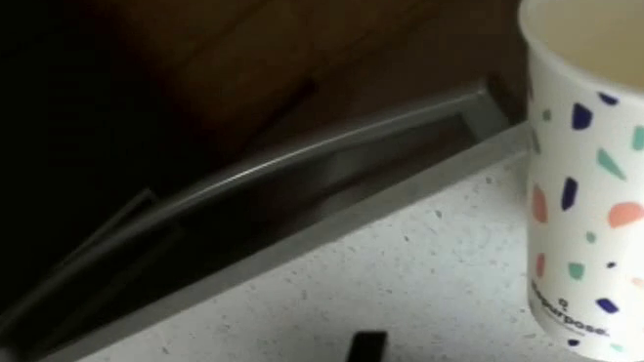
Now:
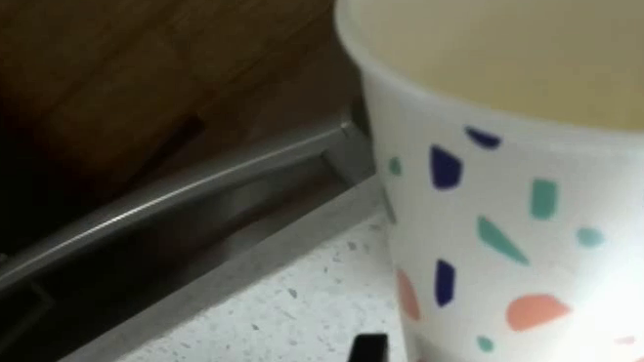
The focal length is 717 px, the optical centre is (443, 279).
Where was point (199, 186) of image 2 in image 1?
[359, 134]
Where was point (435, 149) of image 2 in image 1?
[576, 104]
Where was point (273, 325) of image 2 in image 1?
[419, 238]
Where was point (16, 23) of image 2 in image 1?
out of view
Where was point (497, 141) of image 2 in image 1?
[616, 101]
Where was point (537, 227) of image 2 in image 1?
[634, 157]
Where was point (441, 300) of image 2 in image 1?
[565, 205]
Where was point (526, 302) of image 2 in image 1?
[621, 207]
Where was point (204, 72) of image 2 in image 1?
[321, 39]
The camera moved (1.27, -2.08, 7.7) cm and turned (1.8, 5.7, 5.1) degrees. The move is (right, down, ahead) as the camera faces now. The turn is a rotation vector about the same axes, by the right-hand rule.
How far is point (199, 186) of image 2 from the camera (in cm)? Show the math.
Match in image 1: (359, 134)
Lens distortion: small
Corrected for the turn = (359, 134) rotated by (-1.8, -5.7, -5.1) degrees = (275, 166)
Parallax in x = 275 - 199 = 76 px
Pixels from centre = 275 - 443 = -168 px
Depth = (focal length · move right - pixels from centre · move ahead) / parallax = (717 · 1.27 - (-168) · 7.7) / 76 = (910.59 - (-1293.6)) / 76 = 2204.19 / 76 = 29.0 cm
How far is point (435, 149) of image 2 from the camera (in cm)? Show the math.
Match in image 1: (576, 104)
Lens distortion: small
Corrected for the turn = (576, 104) rotated by (-1.8, -5.7, -5.1) degrees = (488, 122)
Parallax in x = 488 - 435 = 53 px
Pixels from centre = 488 - 443 = 45 px
Depth = (focal length · move right - pixels from centre · move ahead) / parallax = (717 · 1.27 - 45 · 7.7) / 53 = (910.59 - 346.5) / 53 = 564.09 / 53 = 10.6 cm
